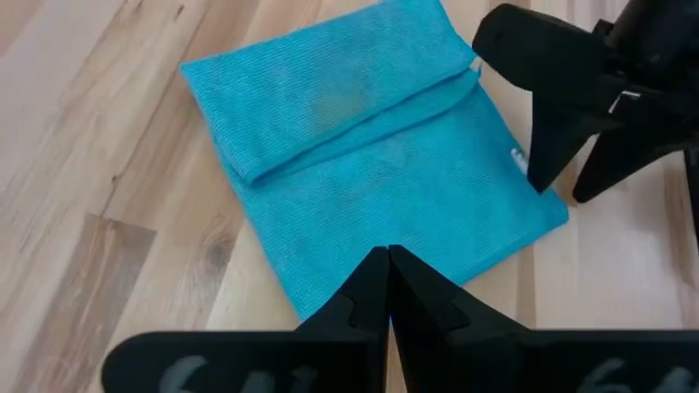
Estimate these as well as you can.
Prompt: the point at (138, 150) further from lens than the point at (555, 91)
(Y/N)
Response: Y

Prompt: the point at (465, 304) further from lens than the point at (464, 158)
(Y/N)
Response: N

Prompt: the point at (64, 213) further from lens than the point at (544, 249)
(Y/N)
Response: N

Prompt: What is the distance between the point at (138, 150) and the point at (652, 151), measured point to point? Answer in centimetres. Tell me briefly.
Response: My estimate is 31.3 cm.

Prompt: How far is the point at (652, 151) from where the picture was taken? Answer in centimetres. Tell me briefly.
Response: I'd estimate 21.1 cm.

